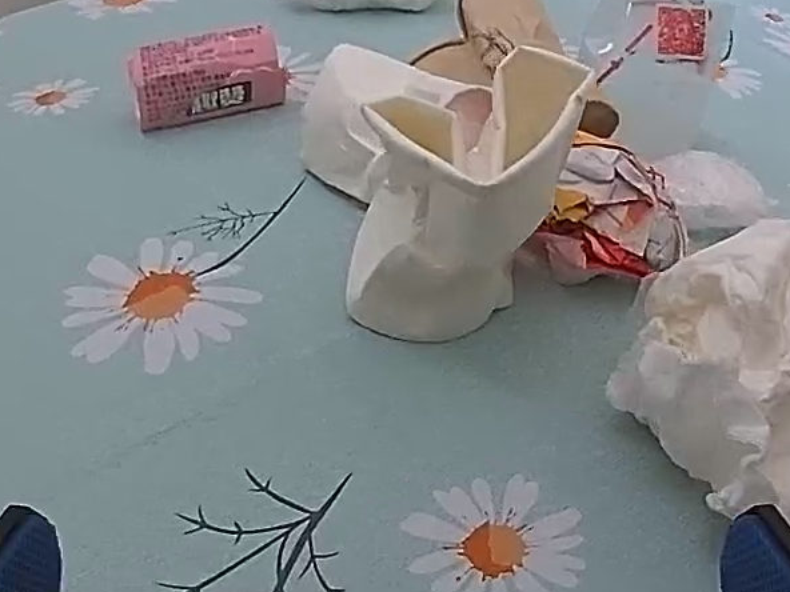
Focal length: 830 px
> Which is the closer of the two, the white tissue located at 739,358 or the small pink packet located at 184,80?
the white tissue
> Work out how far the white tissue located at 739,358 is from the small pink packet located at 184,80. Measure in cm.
23.9 centimetres
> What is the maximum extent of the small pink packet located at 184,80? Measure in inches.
2.4 inches
